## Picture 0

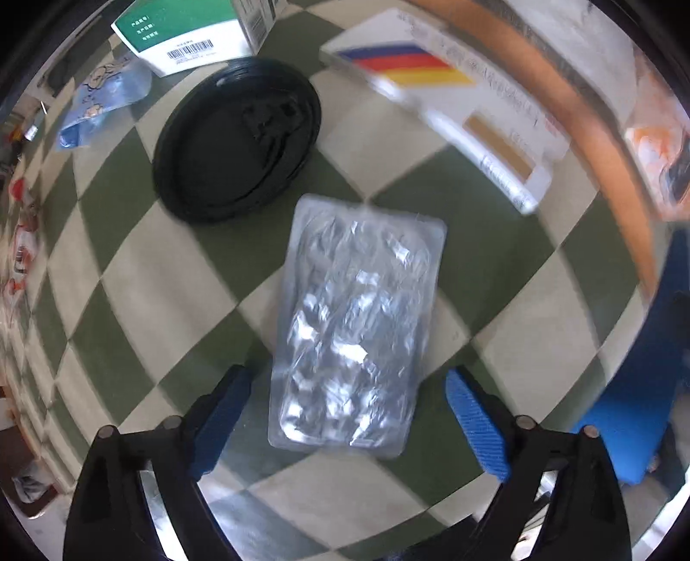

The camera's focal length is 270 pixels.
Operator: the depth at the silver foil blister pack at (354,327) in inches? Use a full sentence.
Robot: In this image, the depth of the silver foil blister pack at (354,327) is roughly 4.7 inches.
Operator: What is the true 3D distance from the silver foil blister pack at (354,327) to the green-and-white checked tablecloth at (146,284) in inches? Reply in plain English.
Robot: Straight-line distance, the silver foil blister pack at (354,327) to the green-and-white checked tablecloth at (146,284): 4.8 inches.
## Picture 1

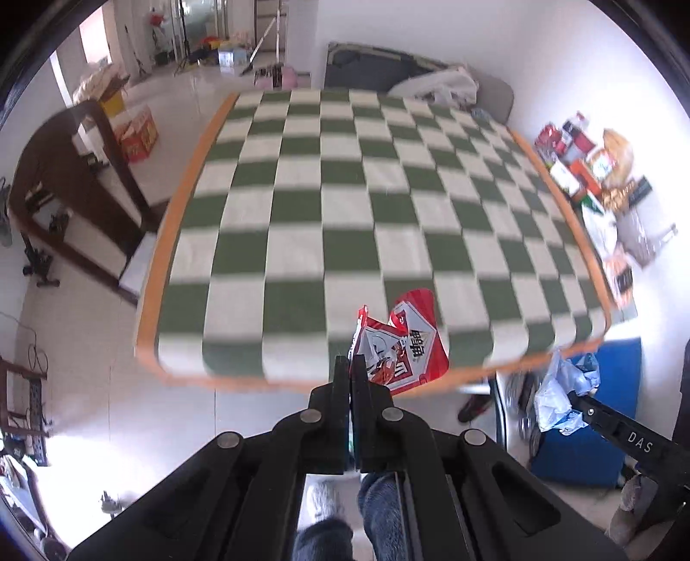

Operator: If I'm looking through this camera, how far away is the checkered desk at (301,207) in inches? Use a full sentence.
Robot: From where the picture was taken, the checkered desk at (301,207) is about 13.8 inches away.
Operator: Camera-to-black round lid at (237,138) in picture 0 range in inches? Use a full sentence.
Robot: The depth of the black round lid at (237,138) in picture 0 is 4.6 inches.
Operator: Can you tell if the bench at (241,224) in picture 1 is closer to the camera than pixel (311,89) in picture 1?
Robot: yes
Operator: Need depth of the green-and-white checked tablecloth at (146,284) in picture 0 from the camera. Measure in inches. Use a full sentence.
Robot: The green-and-white checked tablecloth at (146,284) in picture 0 lies at roughly 4.8 inches from the camera.
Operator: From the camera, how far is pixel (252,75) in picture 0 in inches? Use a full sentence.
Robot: The z-distance from the camera to pixel (252,75) in picture 0 is 4.1 inches.
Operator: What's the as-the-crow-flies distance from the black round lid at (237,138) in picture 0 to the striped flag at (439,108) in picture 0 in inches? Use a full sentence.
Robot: The real-world distance between the black round lid at (237,138) in picture 0 and the striped flag at (439,108) in picture 0 is approximately 4.5 inches.
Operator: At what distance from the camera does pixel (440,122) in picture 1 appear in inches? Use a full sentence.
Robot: Pixel (440,122) in picture 1 appears at a camera distance of 20.4 inches.
